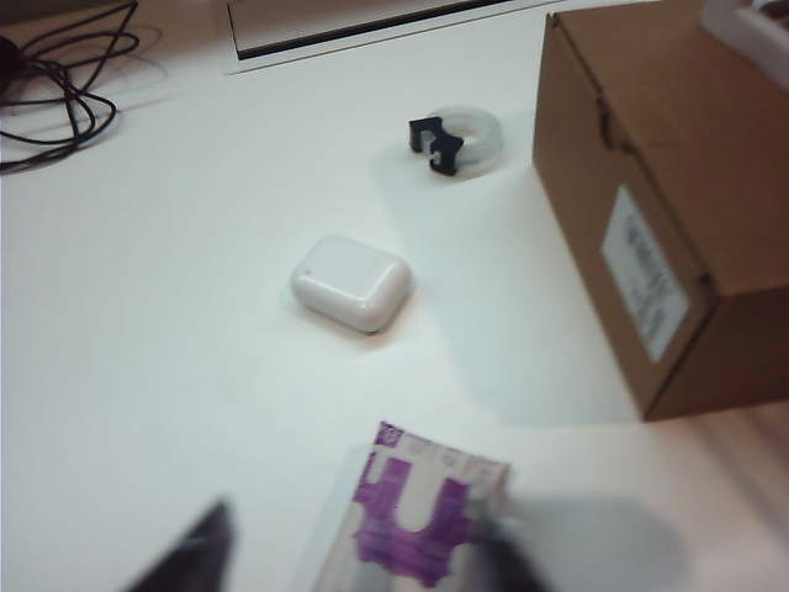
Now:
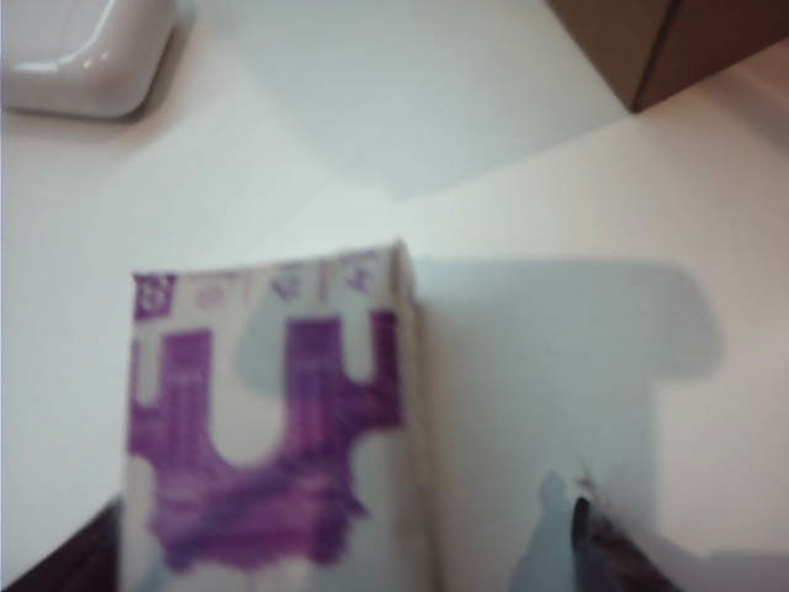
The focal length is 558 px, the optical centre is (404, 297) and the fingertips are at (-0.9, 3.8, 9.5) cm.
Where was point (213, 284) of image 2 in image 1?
[419, 443]
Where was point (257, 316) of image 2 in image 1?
[432, 469]
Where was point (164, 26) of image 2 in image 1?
[402, 294]
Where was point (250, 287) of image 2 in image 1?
[434, 453]
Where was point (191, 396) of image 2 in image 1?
[393, 489]
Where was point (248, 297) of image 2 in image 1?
[432, 457]
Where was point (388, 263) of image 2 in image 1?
[501, 472]
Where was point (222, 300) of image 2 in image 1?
[420, 452]
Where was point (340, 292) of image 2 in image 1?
[473, 471]
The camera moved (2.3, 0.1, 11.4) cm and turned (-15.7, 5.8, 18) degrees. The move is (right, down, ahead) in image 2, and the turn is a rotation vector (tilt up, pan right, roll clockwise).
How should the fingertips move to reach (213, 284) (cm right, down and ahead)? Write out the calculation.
Match in image 1: (419, 443)
Lens distortion: small
Without the rotation = (419, 443) rotated by (15.7, -5.8, -18) degrees = (383, 287)
Disparity in x = 383 − 213 = 170 px
Pixels from centre = 383 − 404 = -21 px
Depth = (focal length × move right − pixels from centre × move ahead) ÷ disparity = (558 × 2.3 − (-21) × 11.4) ÷ 170 = (1283.4 − (-239.4)) ÷ 170 = 1522.8 ÷ 170 = 9.0 cm
Right of the camera = (x − centre x) × depth ÷ focal length = (213 − 404) × 9.0 ÷ 558 = -3.1 cm
Down from the camera = (y − centre y) × depth ÷ focal length = (284 − 297) × 9.0 ÷ 558 = -0.2 cm
Offset = (right, down, depth) − fingertips = (-3.1, -0.2, 9.0) − (-0.9, 3.8, 9.5) = (-2.2, -4.0, -0.5) cm
Between the fingers? no
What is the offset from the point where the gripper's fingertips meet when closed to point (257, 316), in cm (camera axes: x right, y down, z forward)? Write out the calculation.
Match in image 1: (432, 469)
Lens distortion: small
Without the rotation = (432, 469) rotated by (15.7, -5.8, -18) degrees = (402, 305)
Disparity in x = 402 − 257 = 145 px
Pixels from centre = 402 − 404 = -2 px
Depth = (focal length × move right − pixels from centre × move ahead) ÷ disparity = (558 × 2.3 − (-2) × 11.4) ÷ 145 = (1283.4 − (-22.8)) ÷ 145 = 1306.2 ÷ 145 = 9.0 cm
Right of the camera = (x − centre x) × depth ÷ focal length = (257 − 404) × 9.0 ÷ 558 = -2.4 cm
Down from the camera = (y − centre y) × depth ÷ focal length = (316 − 297) × 9.0 ÷ 558 = 0.3 cm
Offset = (right, down, depth) − fingertips = (-2.4, 0.3, 9.0) − (-0.9, 3.8, 9.5) = (-1.5, -3.5, -0.5) cm
Between the fingers? no
